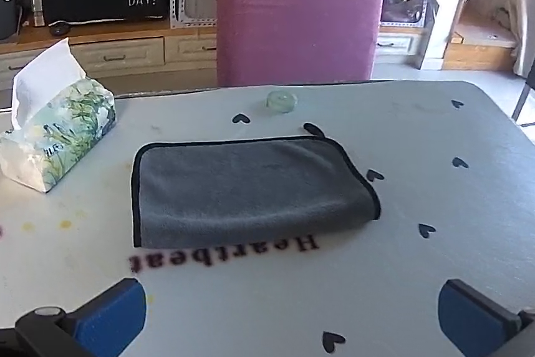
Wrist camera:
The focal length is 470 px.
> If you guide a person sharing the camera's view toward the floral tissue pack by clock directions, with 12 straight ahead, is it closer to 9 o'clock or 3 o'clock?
9 o'clock
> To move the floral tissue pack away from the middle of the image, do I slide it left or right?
left
